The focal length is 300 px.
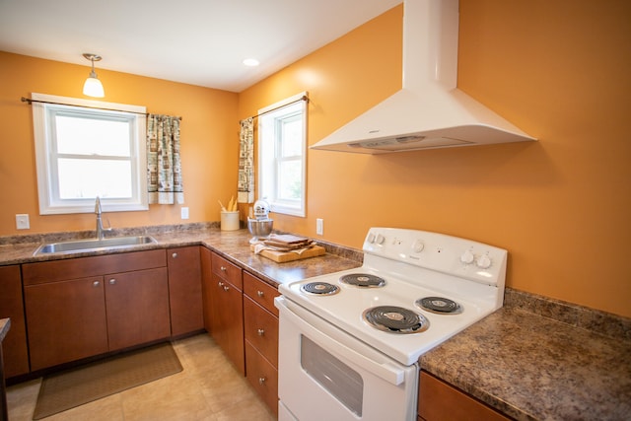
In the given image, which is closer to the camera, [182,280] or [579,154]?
[579,154]

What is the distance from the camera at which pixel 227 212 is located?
10.3 ft

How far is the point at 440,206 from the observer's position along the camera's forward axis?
1.52m

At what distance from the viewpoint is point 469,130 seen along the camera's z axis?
1.04 m

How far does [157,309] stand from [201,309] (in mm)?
358

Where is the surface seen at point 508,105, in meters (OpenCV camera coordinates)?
(0.79, -0.43, 1.24)

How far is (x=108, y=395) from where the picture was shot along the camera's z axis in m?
1.98

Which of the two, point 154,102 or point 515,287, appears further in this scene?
point 154,102

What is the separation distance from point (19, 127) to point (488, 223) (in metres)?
3.31

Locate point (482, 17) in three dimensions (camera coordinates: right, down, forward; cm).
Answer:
(72, -83, 130)

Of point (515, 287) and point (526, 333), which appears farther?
point (515, 287)

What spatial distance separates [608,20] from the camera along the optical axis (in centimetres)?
99

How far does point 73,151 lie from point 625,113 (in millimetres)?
3521

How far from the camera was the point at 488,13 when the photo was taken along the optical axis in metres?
1.29

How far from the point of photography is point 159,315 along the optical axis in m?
2.50

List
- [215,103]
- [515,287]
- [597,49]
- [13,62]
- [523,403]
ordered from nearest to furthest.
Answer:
[523,403] → [597,49] → [515,287] → [13,62] → [215,103]

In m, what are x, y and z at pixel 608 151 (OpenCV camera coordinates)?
(0.97, -0.20, 1.01)

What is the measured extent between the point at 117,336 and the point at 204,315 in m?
0.65

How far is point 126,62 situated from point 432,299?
2.85 m

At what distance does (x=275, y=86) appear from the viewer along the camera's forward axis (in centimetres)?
271

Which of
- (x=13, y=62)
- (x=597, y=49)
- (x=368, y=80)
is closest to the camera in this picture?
(x=597, y=49)

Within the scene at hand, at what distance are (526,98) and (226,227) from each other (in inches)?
106

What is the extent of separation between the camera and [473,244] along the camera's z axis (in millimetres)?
1327
